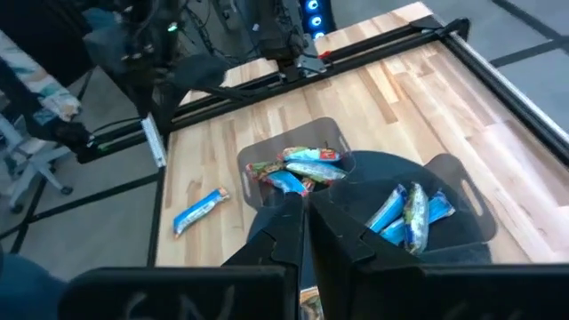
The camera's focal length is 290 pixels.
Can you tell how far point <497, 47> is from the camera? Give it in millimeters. about 1757 millimeters
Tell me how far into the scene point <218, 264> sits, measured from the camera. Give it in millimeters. about 519 millimeters
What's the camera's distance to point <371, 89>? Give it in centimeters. about 66.4 centimeters
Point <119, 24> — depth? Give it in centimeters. about 35.1 centimeters
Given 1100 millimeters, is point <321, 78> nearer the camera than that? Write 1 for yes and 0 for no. 1
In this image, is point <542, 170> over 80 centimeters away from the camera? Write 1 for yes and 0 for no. 0
